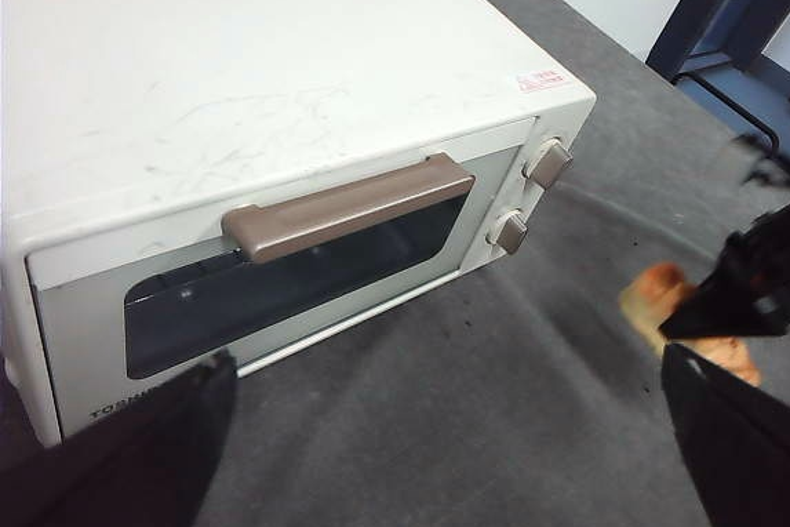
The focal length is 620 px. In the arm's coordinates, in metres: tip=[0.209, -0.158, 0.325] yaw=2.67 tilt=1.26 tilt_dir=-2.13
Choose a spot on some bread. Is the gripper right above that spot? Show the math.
Bread: at (655, 298)
Going straight down, the gripper lands: below the picture
Offset right in the picture ~ 0.201 m
Offset up in the picture ~ 0.235 m
Picture right, in the arm's axes = (cos(yaw), sin(yaw)) = (cos(2.67), sin(2.67)) = (-0.891, 0.454)
Picture up, in the arm's axes = (-sin(yaw), cos(yaw)) = (-0.454, -0.891)
Move = offset right * picture right + offset up * picture up = 0.201 * (-0.891, 0.454) + 0.235 * (-0.454, -0.891) = (-0.286, -0.118) m
Target = tip + move = (0.209, -0.158) + (-0.286, -0.118) = (-0.077, -0.276) m
Distance to move = sqrt((-0.286)**2 + (-0.118)**2) = 0.309 m
Lined up (within 0.02 m)? 0.309 >= 0.02, so no
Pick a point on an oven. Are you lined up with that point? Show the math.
Oven: at (248, 90)
Going straight down, the gripper lands: below the picture
Offset right in the picture ~ -0.087 m
Offset up in the picture ~ 0.213 m
Picture right, in the arm's axes = (cos(yaw), sin(yaw)) = (cos(2.67), sin(2.67)) = (-0.891, 0.454)
Picture up, in the arm's axes = (-sin(yaw), cos(yaw)) = (-0.454, -0.891)
Move = offset right * picture right + offset up * picture up = -0.087 * (-0.891, 0.454) + 0.213 * (-0.454, -0.891) = (-0.019, -0.229) m
Target = tip + move = (0.209, -0.158) + (-0.019, -0.229) = (0.190, -0.387) m
Distance to move = sqrt((-0.019)**2 + (-0.229)**2) = 0.230 m
Lined up (within 0.02 m)? 0.230 >= 0.02, so no
